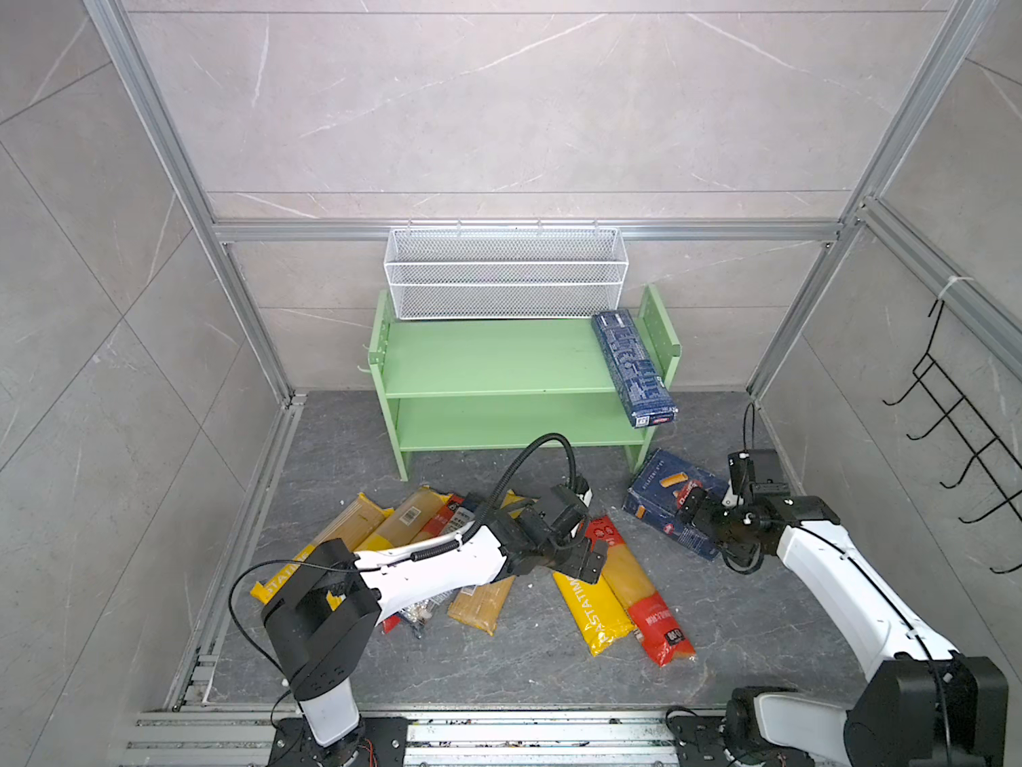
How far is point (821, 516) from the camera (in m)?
0.581
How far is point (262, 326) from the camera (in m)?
1.104
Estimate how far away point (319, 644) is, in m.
0.447
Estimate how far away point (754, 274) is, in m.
1.022
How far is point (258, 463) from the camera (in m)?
1.157
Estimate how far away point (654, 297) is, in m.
0.885
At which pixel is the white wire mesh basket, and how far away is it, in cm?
(499, 279), 101.9 cm
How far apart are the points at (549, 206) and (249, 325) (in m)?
0.679
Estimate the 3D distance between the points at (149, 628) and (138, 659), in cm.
4.6
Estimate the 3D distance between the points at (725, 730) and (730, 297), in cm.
82.4
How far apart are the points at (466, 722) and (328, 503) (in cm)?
49.7
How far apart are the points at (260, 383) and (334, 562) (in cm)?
87.0
